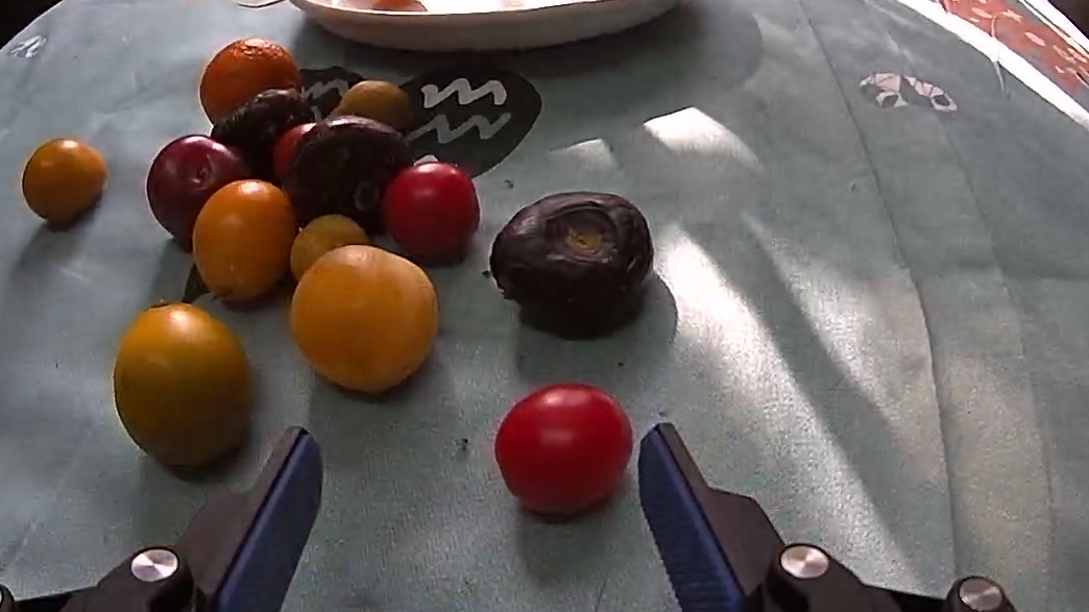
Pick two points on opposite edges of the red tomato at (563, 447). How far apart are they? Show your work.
True span ≈ 2.9 cm
Opposite edges: (563, 384), (563, 516)
Apparent span = 516 − 384 = 132 px
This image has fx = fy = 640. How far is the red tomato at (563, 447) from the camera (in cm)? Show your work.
Distance = focal length × true span ÷ apparent span = 640 × 2.9 ÷ 132 = 14.1 cm
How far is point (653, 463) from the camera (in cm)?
11.2
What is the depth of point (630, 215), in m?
0.18
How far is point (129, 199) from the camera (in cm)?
25.0
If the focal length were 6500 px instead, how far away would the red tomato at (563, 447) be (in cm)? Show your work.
Distance = focal length × true span ÷ apparent span = 6500 × 2.9 ÷ 132 = 142.8 cm
